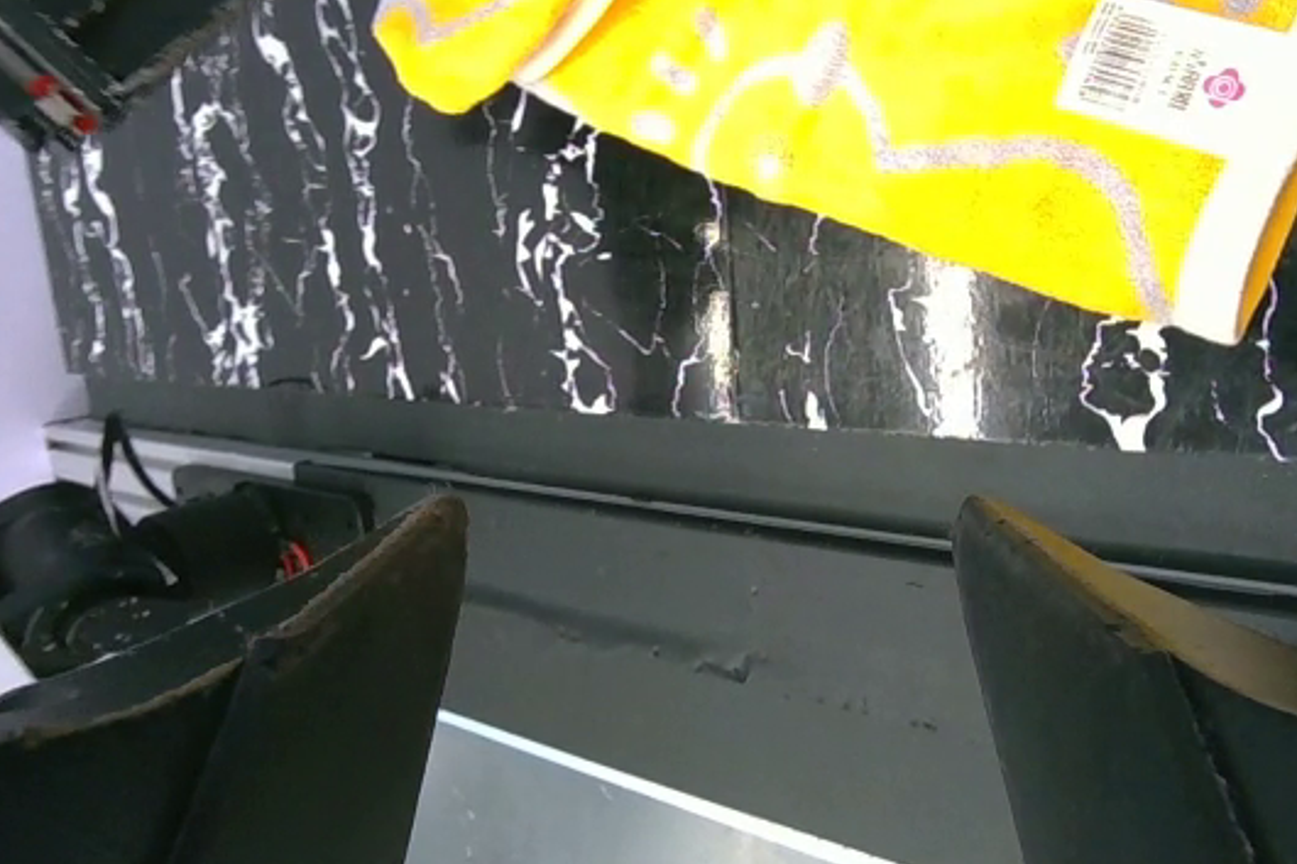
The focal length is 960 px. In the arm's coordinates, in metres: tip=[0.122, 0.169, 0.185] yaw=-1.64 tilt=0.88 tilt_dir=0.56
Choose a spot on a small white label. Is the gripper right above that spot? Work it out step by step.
Small white label: at (1163, 59)
Going straight down, the gripper lands at: (1056, 368)
Error right in the image ≈ 0.027 m
Error up in the image ≈ 0.084 m
Image right, in the arm's axes = (cos(yaw), sin(yaw)) = (cos(-1.64), sin(-1.64)) = (-0.069, -0.998)
Image up, in the arm's axes = (-sin(yaw), cos(yaw)) = (0.998, -0.069)
Move = error right × image right + error up × image up = 0.027 × (-0.069, -0.998) + 0.084 × (0.998, -0.069) = (0.082, -0.033) m
New position = tip + move = (0.122, 0.169) + (0.082, -0.033) = (0.204, 0.136) m
Length of the move = √(0.082² + (-0.033)²) = 0.088 m
Lined up (within 0.02 m)? 0.088 ≥ 0.02, so no
